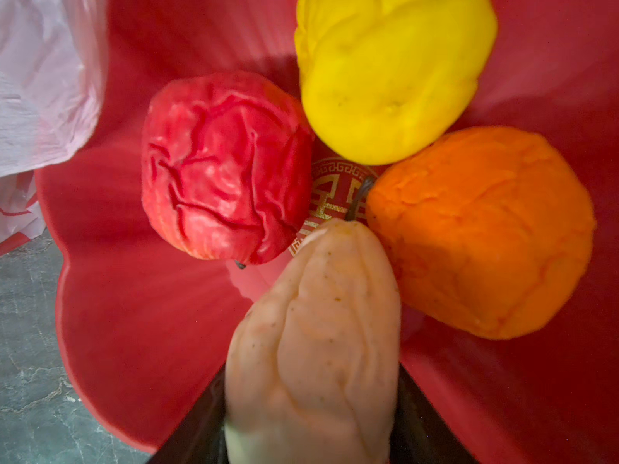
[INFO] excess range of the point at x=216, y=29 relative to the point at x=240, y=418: 51mm
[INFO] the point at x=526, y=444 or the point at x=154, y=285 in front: the point at x=526, y=444
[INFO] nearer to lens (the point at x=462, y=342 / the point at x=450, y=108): the point at x=450, y=108
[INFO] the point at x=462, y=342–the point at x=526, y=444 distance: 37mm
